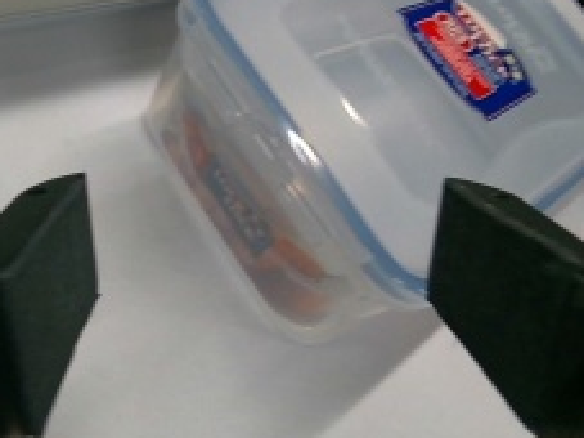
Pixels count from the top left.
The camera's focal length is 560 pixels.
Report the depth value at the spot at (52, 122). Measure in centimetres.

~19.5 cm.

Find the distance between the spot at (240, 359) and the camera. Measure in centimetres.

~19.0 cm.

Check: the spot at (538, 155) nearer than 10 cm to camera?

No.

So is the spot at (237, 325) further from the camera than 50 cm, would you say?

No.

